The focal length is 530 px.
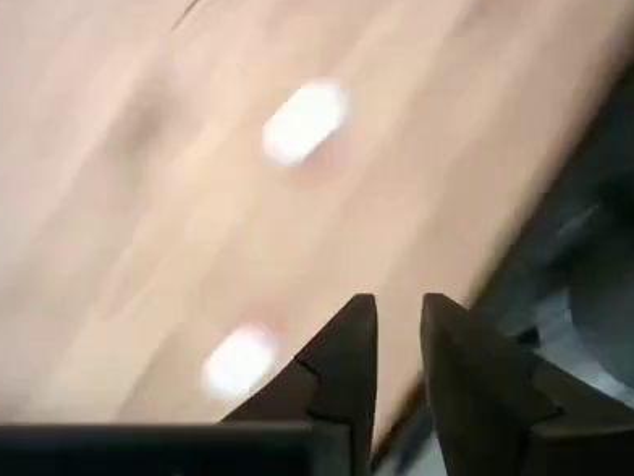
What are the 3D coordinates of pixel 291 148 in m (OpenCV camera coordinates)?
(-0.014, -0.053, 0.309)

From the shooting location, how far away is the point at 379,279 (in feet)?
1.043

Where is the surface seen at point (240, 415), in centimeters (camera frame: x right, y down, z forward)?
(-0.9, 2.1, 6.2)

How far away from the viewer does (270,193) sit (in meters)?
0.311

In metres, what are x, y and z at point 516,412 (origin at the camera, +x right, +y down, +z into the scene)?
(0.023, 0.020, 0.060)

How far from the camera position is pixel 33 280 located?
0.308 meters

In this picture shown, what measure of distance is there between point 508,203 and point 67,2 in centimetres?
28.2

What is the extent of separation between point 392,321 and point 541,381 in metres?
0.256

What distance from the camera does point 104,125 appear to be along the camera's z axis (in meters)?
0.303

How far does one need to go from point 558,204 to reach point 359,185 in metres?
0.126

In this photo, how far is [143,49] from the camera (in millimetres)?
301

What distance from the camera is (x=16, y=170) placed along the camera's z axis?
0.994ft

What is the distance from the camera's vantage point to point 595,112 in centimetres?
31.4

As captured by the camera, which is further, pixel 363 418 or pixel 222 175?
pixel 222 175

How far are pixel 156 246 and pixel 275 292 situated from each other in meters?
0.074

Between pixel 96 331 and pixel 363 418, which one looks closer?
pixel 363 418

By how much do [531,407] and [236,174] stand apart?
26.5cm

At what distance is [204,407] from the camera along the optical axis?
31.9 cm

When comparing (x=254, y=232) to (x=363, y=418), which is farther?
(x=254, y=232)

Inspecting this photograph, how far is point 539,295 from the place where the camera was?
0.323m

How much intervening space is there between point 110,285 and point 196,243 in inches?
2.17
